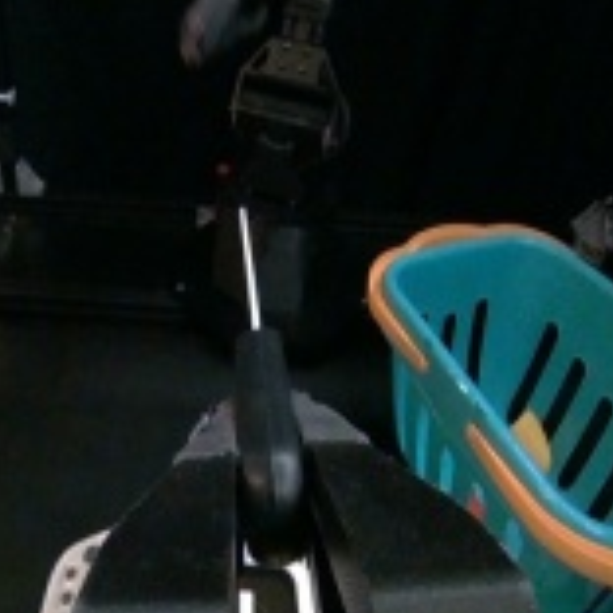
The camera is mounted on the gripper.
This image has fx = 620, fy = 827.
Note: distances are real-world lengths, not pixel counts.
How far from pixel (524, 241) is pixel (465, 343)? 2.9 in
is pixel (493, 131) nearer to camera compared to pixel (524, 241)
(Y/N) N
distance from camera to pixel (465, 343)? 20.3 in
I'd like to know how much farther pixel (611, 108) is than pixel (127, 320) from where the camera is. 3.4 in
